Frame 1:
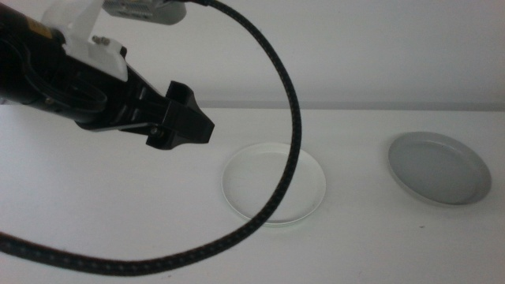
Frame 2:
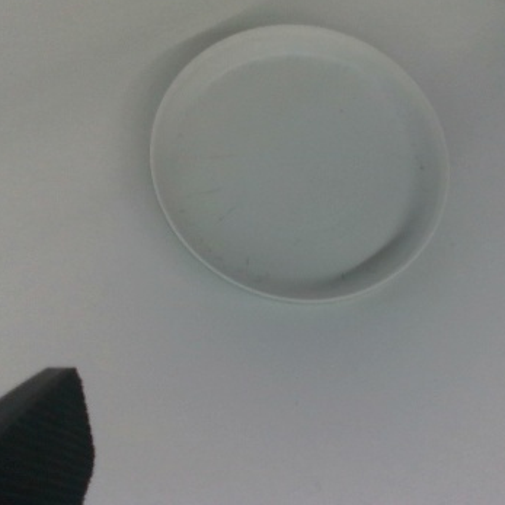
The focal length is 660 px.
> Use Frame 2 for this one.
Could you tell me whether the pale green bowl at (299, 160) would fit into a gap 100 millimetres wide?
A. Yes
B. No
B.
